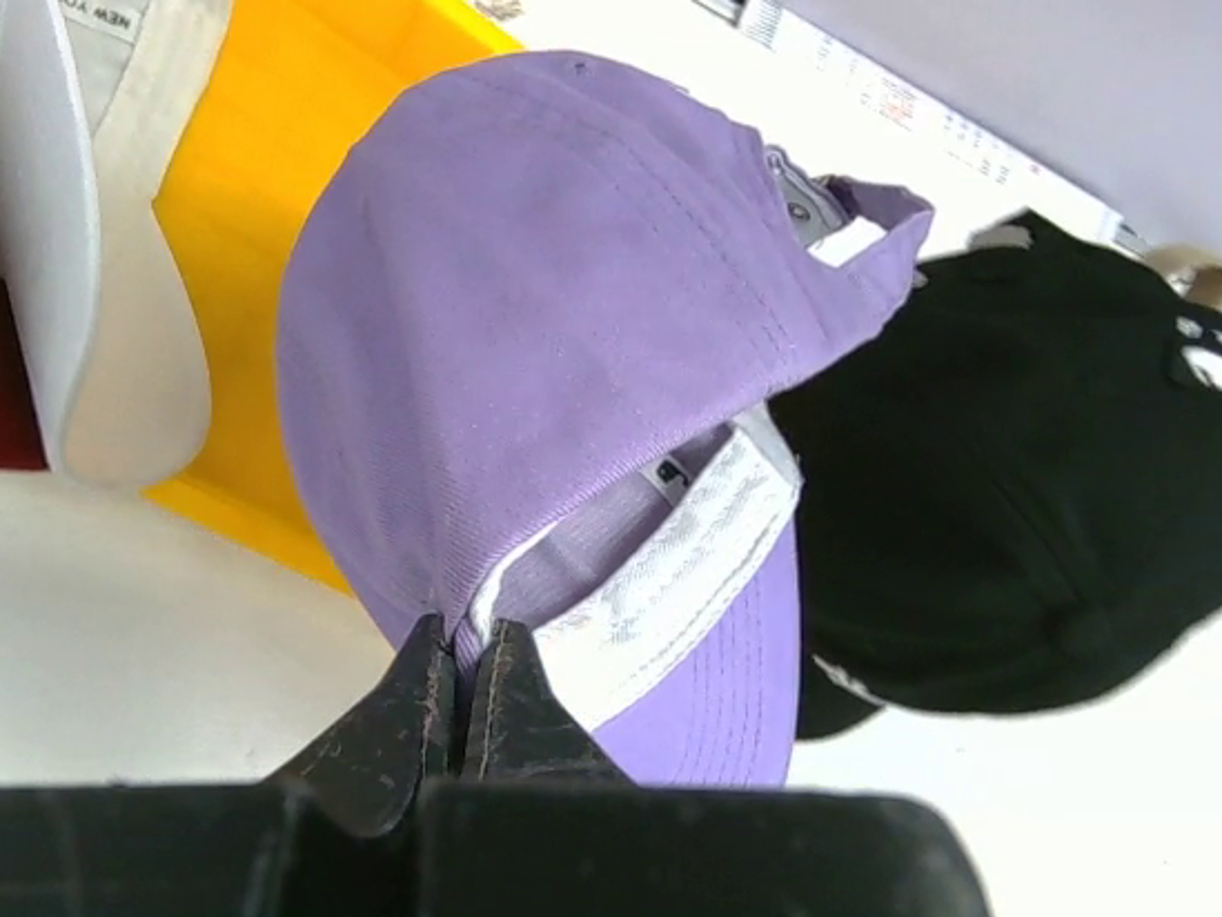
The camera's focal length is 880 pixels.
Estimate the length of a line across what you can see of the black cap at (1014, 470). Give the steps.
Physical size ≈ 16.1 cm
Edge pixels: (995, 249), (1036, 708)
Size in pixels = √((1036 − 995)² + (708 − 249)²) = 461 px
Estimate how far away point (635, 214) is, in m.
0.16
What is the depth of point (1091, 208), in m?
0.59
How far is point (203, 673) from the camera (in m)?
0.40
